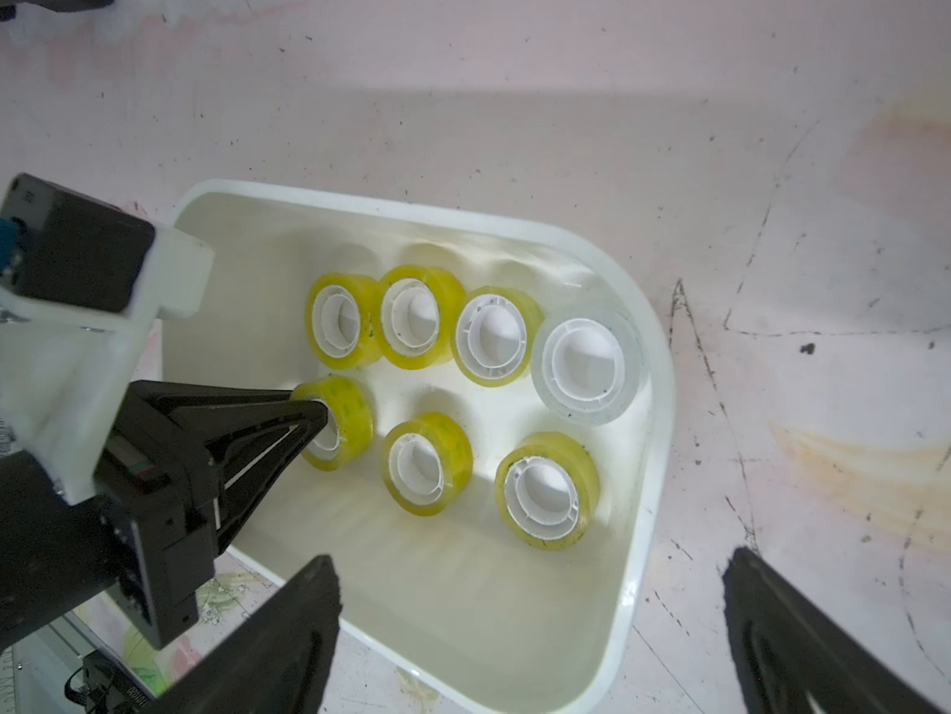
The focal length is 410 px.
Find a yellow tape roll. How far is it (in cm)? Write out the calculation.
Pixel: (543, 489)
Edges: (509, 526), (590, 457)
Size in the image = sqrt((590 - 509)**2 + (526 - 457)**2) = 106 px
True size ~ 4.9 cm
Depth = focal length * true size / size in the image = 410 * 4.9 / 106 = 19.0 cm
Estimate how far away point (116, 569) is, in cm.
15.1
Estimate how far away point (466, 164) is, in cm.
20.1
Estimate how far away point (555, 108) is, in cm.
18.1
